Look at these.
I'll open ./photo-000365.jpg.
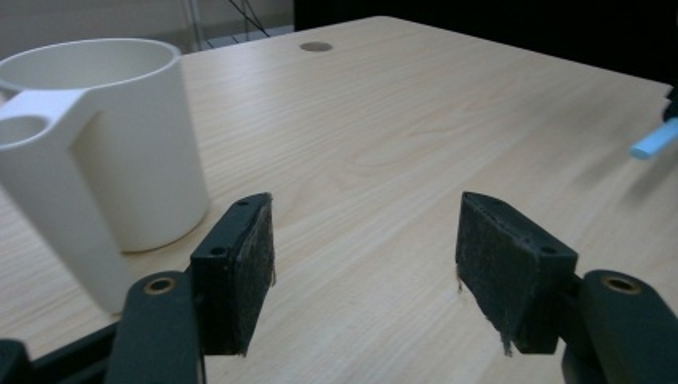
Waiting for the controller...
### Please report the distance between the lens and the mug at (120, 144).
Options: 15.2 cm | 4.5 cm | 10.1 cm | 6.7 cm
15.2 cm

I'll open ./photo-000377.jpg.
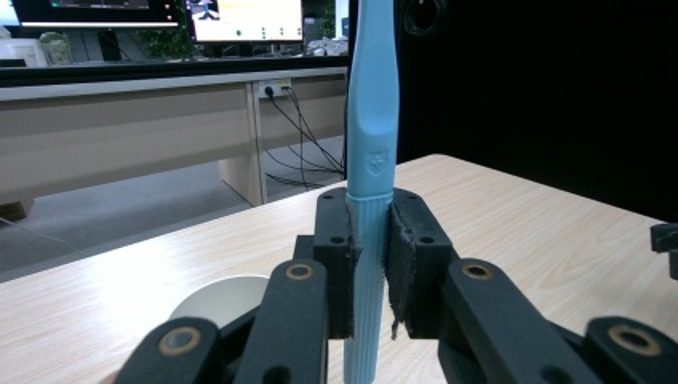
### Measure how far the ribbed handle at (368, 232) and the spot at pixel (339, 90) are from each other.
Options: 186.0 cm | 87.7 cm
186.0 cm

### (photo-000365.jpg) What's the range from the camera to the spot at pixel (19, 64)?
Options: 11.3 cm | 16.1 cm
16.1 cm

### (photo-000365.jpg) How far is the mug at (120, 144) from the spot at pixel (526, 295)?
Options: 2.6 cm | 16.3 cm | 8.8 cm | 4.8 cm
16.3 cm

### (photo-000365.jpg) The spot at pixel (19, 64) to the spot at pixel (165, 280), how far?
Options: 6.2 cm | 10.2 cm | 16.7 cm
16.7 cm

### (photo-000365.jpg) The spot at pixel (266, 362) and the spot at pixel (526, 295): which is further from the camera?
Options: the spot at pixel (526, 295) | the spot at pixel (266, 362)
the spot at pixel (266, 362)

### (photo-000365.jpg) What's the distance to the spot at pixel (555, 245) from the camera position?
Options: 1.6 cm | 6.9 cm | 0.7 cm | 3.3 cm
6.9 cm

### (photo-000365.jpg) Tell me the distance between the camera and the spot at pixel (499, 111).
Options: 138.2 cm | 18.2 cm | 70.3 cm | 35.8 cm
35.8 cm

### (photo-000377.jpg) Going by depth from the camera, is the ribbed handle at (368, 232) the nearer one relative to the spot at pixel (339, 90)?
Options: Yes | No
Yes

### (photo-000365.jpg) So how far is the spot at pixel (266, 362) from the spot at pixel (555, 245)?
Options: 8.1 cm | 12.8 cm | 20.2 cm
12.8 cm

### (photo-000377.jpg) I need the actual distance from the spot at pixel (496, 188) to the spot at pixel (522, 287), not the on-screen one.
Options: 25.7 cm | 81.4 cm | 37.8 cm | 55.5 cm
25.7 cm

